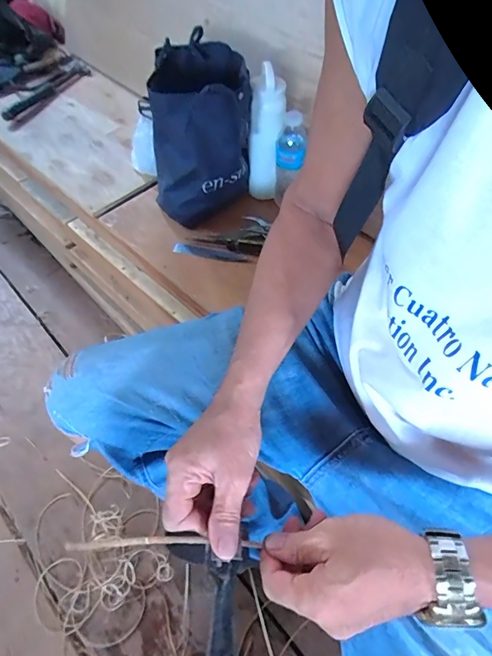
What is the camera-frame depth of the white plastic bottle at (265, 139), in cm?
74.3
